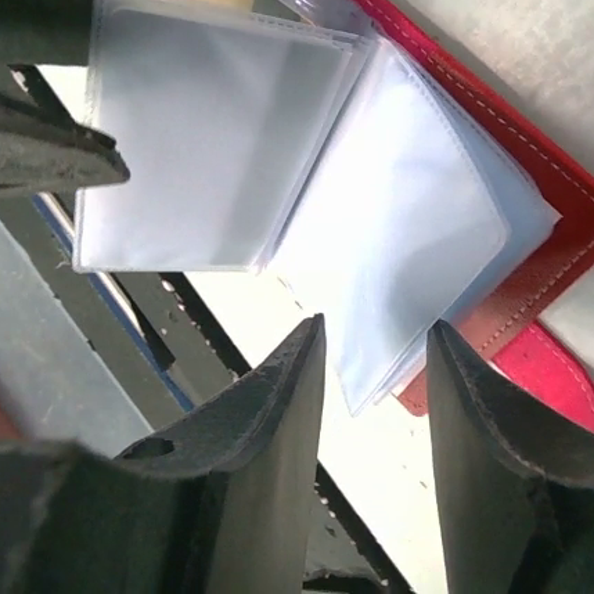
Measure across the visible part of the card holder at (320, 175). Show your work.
True size ≈ 9.8 cm
Edges: (90, 79), (491, 288)
Size in pixels = sqrt((491 - 90)^2 + (288 - 79)^2) = 452 px
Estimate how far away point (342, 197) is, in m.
0.162
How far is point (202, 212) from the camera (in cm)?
16.5
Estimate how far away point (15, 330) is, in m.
0.434
